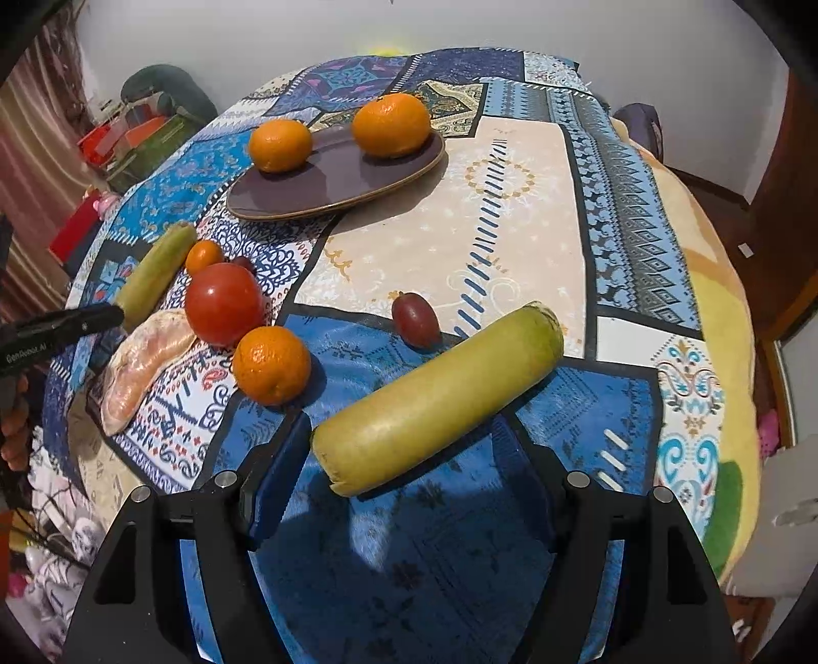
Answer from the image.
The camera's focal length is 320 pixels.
Looking at the picture, what's the actual width of the green stalk (cm)?
3.1

Which is nearest the camera out of the green stalk and the plate?
green stalk

Measure the straight-line distance from the green stalk located at column 440, row 394 to the plate located at column 333, row 179. [cm]
21.5

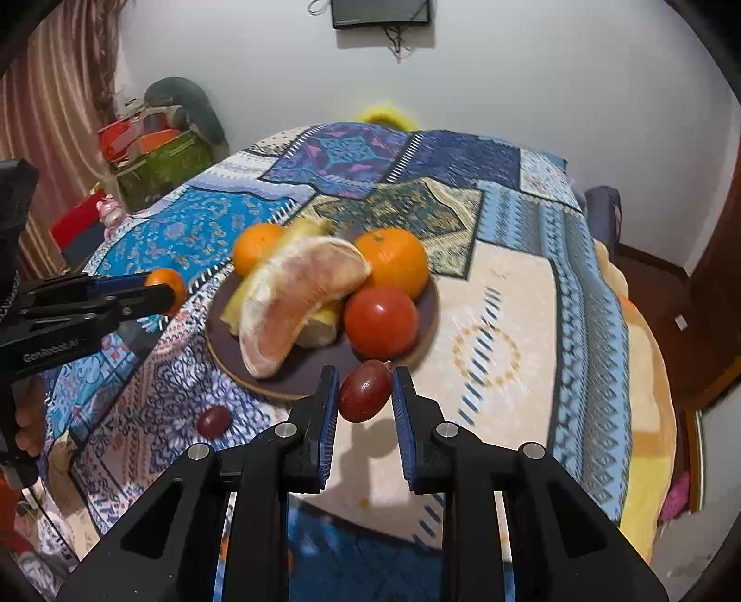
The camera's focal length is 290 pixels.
Looking at the picture, what's the actual width of the dark red grape (cm)?
1.9

Which is nearest the camera out of the dark red grape and the peeled pomelo wedge?
dark red grape

Measure the straight-line distance from the dark red grape located at column 365, row 391 to the peeled pomelo wedge located at column 297, row 297. [cm]
9.3

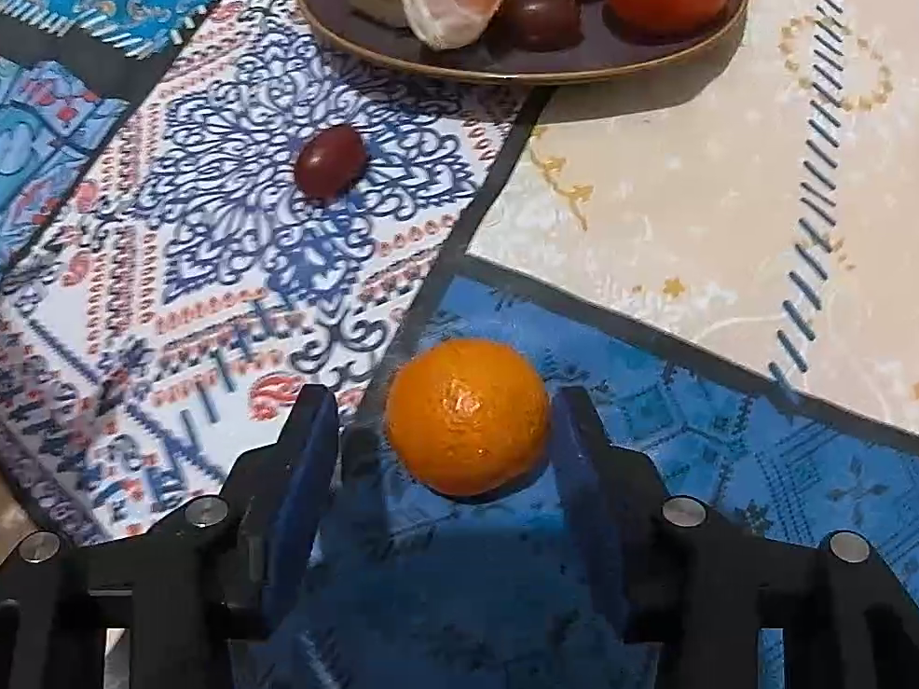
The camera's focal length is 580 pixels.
Looking at the picture, what's the actual width of the small dark red fruit (cm)?
2.7

Which is nearest the camera out of the mandarin and the small dark red fruit?
mandarin

Measure the straight-line distance from the mandarin located at column 468, row 418 to the small dark red fruit located at column 331, row 158. [cm]
10.0

